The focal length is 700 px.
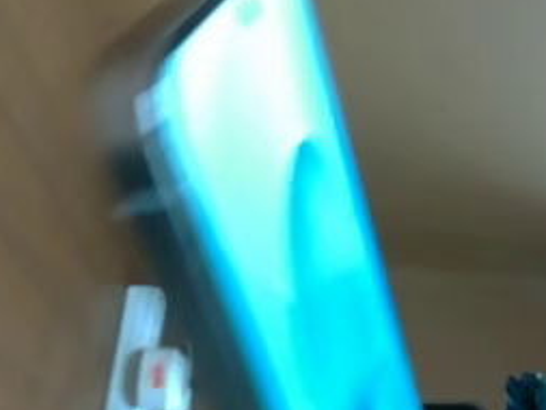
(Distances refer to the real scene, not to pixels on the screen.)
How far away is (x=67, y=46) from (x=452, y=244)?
676 mm

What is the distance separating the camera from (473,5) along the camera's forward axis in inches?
22.77

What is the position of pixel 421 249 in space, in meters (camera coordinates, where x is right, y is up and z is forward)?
(0.199, -0.058, 0.987)

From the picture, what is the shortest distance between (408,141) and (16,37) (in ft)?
1.619

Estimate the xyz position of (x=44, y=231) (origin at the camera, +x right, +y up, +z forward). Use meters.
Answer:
(-0.136, -0.016, 0.405)

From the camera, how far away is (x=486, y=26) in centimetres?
60.2

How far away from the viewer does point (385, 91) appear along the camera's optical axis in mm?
683

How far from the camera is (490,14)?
0.589 m

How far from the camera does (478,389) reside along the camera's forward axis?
0.947 m

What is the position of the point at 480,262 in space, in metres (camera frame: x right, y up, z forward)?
(0.285, -0.078, 1.018)

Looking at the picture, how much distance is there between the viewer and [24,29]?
1.181 ft

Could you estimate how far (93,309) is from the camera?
509 millimetres

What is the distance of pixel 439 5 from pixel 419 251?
477 millimetres

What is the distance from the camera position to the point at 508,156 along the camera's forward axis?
30.92 inches

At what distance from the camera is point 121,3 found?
0.535 m

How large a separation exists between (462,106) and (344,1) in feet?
0.636
